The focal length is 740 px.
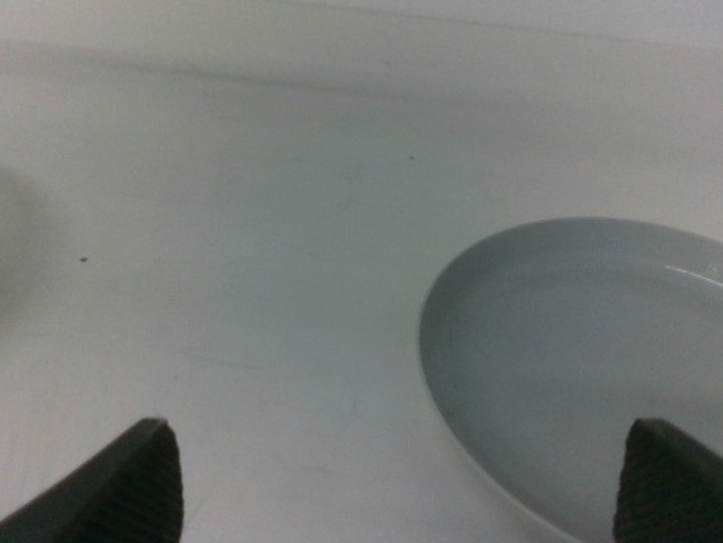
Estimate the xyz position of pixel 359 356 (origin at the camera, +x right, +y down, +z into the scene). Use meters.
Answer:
(-0.001, 0.035, 0.306)

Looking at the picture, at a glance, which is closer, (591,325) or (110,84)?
(591,325)

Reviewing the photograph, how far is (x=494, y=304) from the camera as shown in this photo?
1.076 ft

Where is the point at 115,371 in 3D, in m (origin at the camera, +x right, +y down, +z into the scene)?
(-0.096, 0.039, 0.292)

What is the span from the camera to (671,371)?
0.303 meters

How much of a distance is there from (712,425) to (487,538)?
10.3cm

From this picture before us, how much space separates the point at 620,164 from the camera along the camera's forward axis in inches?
17.23

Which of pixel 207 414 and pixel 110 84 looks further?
pixel 110 84

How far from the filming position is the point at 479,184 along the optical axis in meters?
0.412

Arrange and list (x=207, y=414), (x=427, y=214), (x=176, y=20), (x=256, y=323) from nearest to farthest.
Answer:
1. (x=207, y=414)
2. (x=256, y=323)
3. (x=427, y=214)
4. (x=176, y=20)

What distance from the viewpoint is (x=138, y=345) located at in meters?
0.304

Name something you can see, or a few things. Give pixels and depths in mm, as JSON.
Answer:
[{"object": "grey bowl", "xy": [661, 361], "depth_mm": 307}]

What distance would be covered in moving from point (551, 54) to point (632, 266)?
26.0cm

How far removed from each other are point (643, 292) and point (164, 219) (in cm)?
23.1

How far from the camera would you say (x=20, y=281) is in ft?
1.077

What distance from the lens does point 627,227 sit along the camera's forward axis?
35.5cm

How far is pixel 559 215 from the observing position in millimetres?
393

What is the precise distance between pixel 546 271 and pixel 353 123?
0.169m
